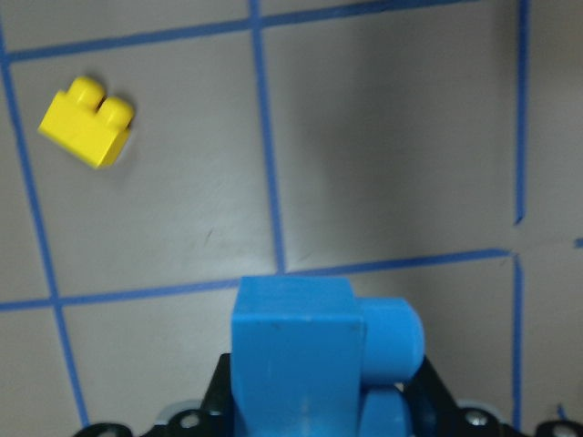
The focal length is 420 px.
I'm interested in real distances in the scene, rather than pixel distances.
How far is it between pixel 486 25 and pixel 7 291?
56.3cm

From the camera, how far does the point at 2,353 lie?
1.540ft

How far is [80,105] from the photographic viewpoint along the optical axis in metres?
0.405

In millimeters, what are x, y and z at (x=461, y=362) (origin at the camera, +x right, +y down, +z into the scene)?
(184, 157, 464)

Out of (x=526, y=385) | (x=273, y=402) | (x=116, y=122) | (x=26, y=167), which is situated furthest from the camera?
(x=526, y=385)

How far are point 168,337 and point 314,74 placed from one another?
31.8 centimetres

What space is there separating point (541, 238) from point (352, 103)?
9.49 inches

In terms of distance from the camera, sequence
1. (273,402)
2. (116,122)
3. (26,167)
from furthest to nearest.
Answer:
(26,167)
(116,122)
(273,402)

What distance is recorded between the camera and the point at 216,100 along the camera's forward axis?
42.1 cm

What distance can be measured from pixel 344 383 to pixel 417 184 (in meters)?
0.339

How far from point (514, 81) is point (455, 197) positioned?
0.404 feet

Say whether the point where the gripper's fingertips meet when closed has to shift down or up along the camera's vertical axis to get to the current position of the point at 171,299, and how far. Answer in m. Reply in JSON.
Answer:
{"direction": "down", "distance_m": 0.029}

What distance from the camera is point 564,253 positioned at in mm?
441

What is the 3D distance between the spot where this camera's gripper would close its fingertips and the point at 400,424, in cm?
3.7

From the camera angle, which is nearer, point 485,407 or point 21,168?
point 21,168

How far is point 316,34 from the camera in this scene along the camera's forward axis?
408 mm

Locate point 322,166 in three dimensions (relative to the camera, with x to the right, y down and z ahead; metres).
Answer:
(0.030, -0.055, 0.430)

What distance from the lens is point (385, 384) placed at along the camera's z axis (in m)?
0.135

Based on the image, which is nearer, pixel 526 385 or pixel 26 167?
pixel 26 167

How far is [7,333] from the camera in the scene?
465 millimetres

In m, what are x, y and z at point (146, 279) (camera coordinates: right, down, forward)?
(-0.158, 0.063, 0.453)

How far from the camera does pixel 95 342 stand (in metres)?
0.466

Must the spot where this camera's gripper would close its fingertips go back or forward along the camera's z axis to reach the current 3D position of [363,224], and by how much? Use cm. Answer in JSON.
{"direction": "forward", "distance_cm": 27.9}

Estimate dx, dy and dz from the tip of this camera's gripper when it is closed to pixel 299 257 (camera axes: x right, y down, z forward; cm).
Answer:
(-0.7, -1.8, 28.6)

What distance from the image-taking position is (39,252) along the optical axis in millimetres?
449

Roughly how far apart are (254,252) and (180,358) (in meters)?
0.147
